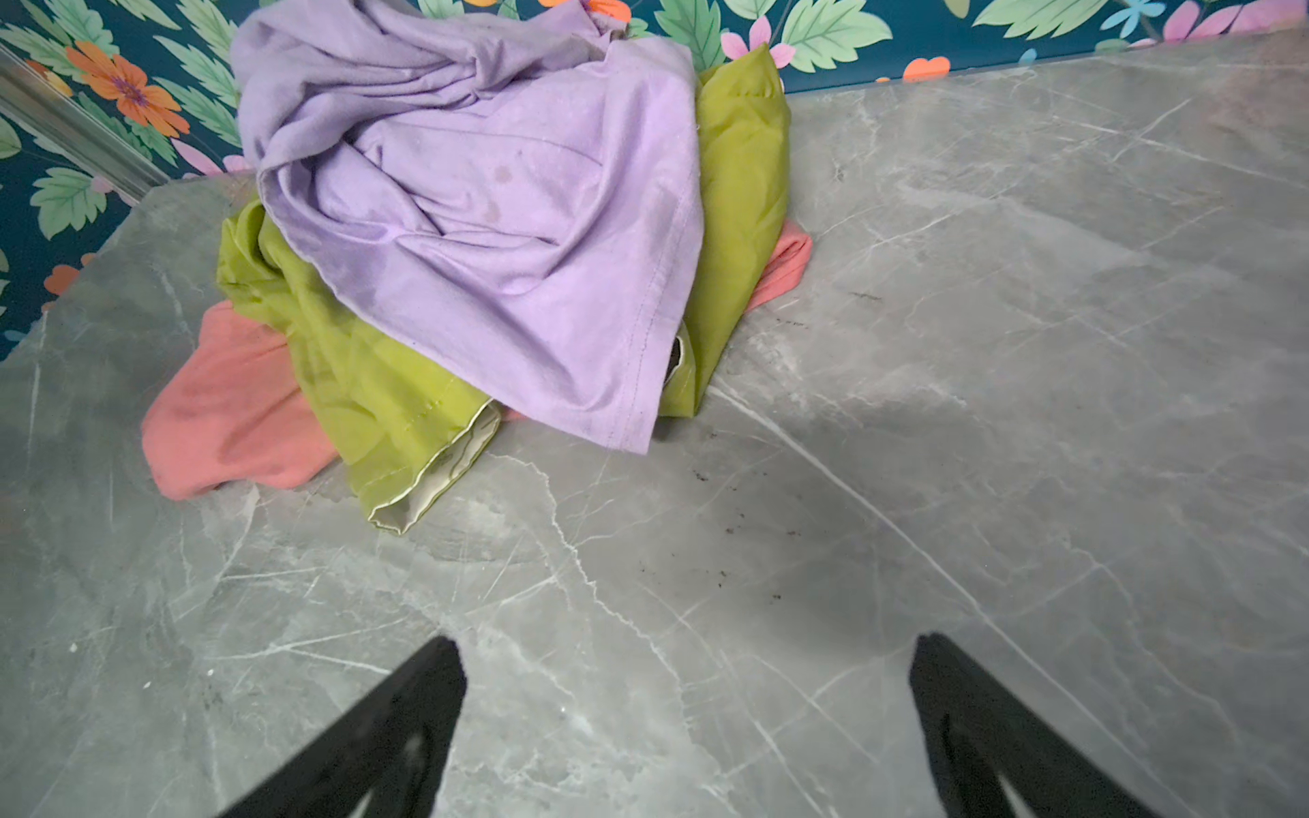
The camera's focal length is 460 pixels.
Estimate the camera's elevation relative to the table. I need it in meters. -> The camera is at 0.218 metres.
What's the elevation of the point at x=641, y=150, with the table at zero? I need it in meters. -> It's 0.078 metres up.
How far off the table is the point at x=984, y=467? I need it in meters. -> It's 0.000 metres up.
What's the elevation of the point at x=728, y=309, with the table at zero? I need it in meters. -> Its height is 0.021 metres.
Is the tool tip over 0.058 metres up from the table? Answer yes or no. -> Yes.
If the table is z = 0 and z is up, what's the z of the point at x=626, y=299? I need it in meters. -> Its height is 0.064 metres.
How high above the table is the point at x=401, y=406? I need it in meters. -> Its height is 0.057 metres.
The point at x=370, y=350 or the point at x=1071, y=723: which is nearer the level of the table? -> The point at x=1071, y=723 is lower.
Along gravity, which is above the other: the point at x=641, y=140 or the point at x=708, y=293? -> It's the point at x=641, y=140.
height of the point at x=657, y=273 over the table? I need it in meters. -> It's 0.065 metres up.
